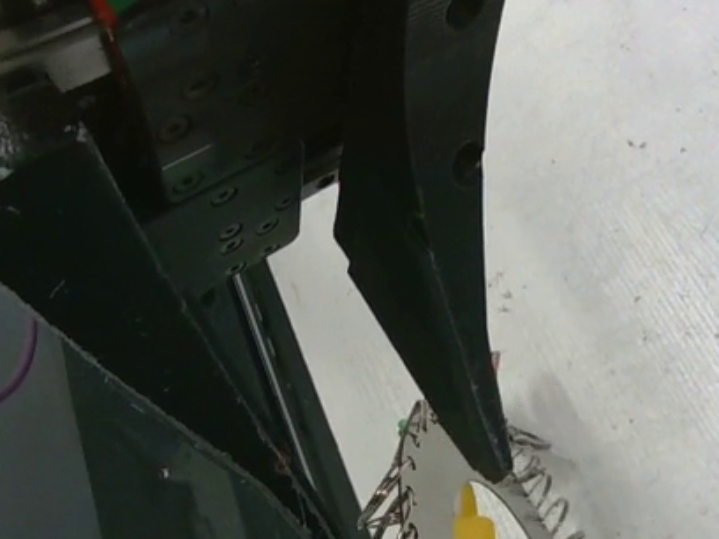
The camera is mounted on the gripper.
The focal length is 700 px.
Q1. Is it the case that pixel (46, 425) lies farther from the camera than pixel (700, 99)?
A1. Yes.

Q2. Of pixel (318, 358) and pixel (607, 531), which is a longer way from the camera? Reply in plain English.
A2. Pixel (318, 358), it's more distant.

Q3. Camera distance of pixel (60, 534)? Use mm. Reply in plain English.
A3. That's 435 millimetres.

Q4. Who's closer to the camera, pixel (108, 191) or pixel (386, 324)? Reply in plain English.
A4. Pixel (108, 191) is in front.

